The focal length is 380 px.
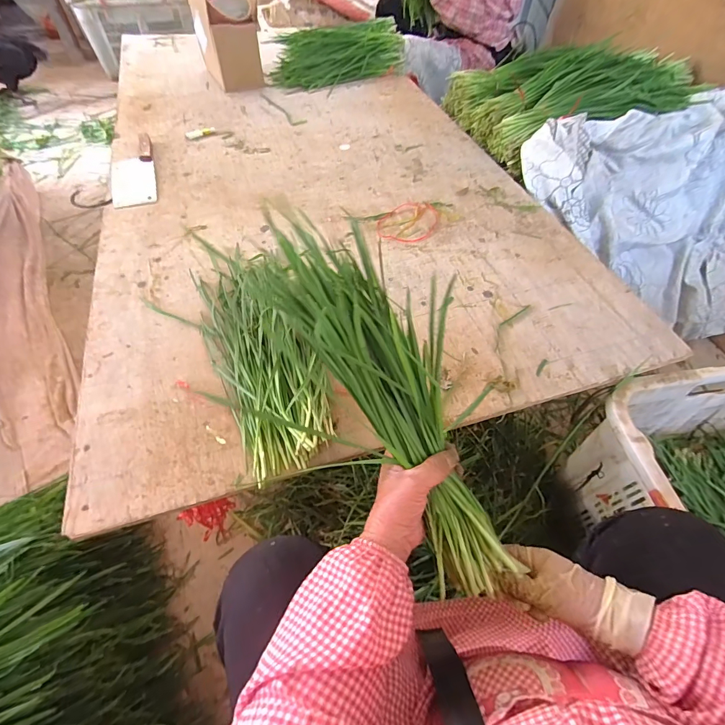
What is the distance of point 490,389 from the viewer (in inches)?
22.39

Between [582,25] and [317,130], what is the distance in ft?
3.545

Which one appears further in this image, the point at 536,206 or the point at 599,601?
the point at 536,206

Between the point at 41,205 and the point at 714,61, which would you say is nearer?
the point at 714,61

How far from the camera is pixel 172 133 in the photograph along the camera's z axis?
1.014 m

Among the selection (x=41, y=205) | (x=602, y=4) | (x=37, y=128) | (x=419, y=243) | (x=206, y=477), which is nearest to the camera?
(x=206, y=477)

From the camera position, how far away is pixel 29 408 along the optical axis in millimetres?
954

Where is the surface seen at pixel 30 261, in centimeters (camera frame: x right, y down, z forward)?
(-107.5, -32.7, 124.7)

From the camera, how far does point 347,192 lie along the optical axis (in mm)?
882

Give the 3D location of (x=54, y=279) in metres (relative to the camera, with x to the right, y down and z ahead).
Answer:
(-0.985, -0.267, 1.233)

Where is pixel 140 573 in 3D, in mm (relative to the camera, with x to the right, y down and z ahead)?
(-413, 392, 717)

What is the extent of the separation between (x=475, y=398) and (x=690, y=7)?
1.348 m

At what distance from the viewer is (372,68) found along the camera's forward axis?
1.238 metres

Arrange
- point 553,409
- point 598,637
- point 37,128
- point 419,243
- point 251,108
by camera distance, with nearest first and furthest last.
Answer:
1. point 598,637
2. point 419,243
3. point 553,409
4. point 251,108
5. point 37,128

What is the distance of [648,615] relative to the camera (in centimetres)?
33.0

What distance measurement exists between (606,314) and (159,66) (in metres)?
1.510

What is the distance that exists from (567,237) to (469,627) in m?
0.722

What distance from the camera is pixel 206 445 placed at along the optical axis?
507 millimetres

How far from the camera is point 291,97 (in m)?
1.159

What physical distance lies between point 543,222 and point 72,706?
1088 mm

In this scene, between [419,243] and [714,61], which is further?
[714,61]

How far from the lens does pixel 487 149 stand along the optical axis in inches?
39.13

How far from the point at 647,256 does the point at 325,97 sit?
1.013 metres
